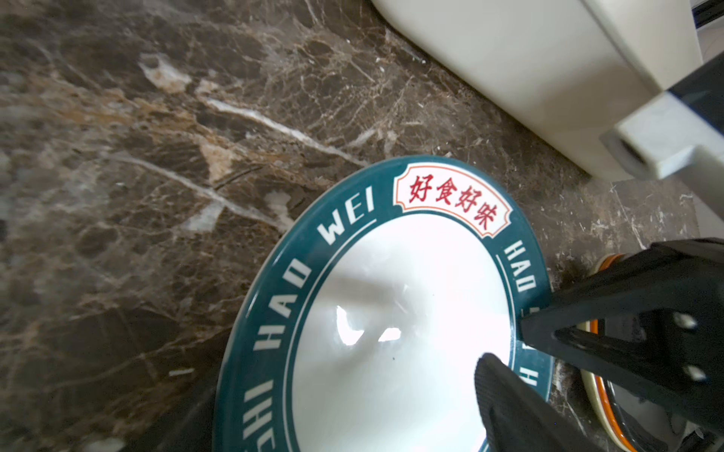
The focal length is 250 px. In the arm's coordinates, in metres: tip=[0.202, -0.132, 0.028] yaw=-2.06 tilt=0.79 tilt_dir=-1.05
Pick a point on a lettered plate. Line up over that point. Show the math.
Lettered plate: at (401, 280)
Where the gripper would land: (338, 360)
Gap right in the picture ≈ 0.032 m
Gap up in the picture ≈ 0.031 m
Picture right, in the arm's axes = (cos(yaw), sin(yaw)) = (cos(-2.06), sin(-2.06)) = (-0.470, -0.883)
Picture up, in the arm's axes = (-sin(yaw), cos(yaw)) = (0.883, -0.470)
Move = gap right * picture right + gap up * picture up = 0.032 * (-0.470, -0.883) + 0.031 * (0.883, -0.470) = (0.012, -0.043) m
New position = tip + move = (0.202, -0.132) + (0.012, -0.043) = (0.214, -0.175) m
Length of the move = sqrt(0.012^2 + (-0.043)^2) = 0.045 m
Lined up already (within 0.02 m)? 0.045 >= 0.02, so no
